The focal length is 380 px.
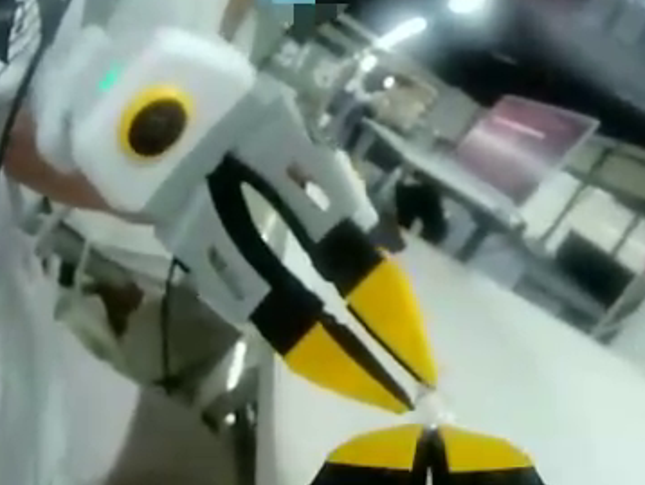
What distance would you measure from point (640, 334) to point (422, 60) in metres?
3.938

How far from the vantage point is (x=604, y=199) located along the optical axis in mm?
3276

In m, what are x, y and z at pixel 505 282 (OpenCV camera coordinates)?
(1.119, 0.248, 2.145)

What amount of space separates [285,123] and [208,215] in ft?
0.144

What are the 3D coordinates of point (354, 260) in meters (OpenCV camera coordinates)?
(0.012, 0.007, 0.145)

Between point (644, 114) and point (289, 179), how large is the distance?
66.0 cm

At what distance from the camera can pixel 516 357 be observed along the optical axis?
1.326ft

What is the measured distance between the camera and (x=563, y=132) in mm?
586

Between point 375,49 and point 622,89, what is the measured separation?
4.509 m

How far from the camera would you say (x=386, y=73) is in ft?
14.634

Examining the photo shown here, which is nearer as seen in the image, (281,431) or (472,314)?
(281,431)

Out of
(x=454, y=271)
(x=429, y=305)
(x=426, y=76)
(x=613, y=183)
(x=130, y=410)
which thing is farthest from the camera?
(x=426, y=76)

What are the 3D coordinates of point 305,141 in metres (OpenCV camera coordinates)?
(-0.007, -0.038, 0.141)

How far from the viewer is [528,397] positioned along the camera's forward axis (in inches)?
12.56

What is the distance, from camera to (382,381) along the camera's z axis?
0.459ft

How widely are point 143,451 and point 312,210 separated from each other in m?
0.314

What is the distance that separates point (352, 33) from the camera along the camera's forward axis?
4.374 m

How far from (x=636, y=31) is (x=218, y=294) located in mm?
807

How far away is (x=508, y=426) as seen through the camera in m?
0.254

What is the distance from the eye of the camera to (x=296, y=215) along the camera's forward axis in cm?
14.5

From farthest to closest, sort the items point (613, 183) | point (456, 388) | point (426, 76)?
point (426, 76), point (613, 183), point (456, 388)

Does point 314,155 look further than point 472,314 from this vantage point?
No

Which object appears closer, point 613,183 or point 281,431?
point 281,431
